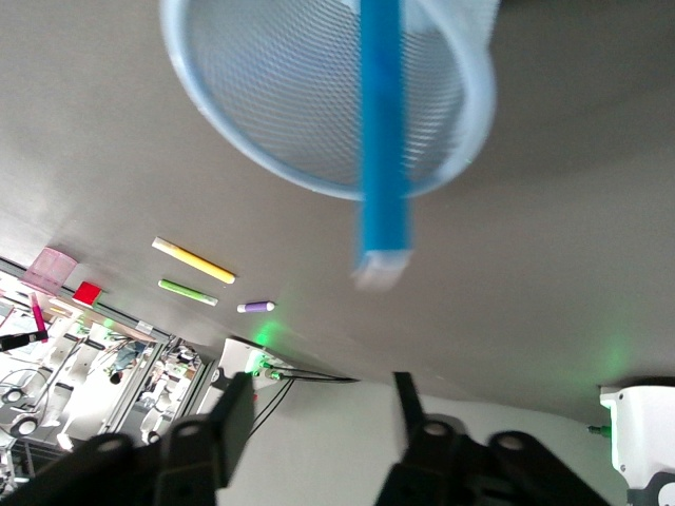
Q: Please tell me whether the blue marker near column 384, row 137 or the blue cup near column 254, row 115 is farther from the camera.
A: the blue cup
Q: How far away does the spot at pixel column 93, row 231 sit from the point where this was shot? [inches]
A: 27.7 in
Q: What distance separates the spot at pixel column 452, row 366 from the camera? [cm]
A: 67.8 cm
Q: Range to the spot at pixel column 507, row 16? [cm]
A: 17.2 cm
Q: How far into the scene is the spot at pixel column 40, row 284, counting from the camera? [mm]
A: 1004 mm
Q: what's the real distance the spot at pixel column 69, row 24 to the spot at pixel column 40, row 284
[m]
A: 0.956 m
